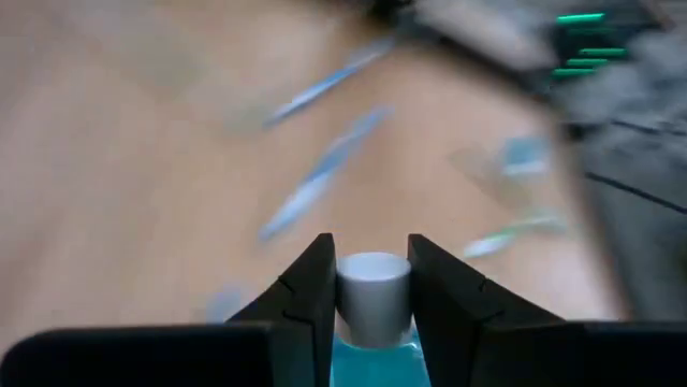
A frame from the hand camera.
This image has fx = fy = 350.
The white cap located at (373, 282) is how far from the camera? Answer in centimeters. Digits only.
8.7
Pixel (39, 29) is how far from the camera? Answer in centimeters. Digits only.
27.0
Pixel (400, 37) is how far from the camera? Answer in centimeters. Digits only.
52.7
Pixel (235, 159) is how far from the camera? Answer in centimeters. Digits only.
29.8
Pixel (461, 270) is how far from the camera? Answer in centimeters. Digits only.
7.9
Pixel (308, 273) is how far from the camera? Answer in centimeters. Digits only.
7.6
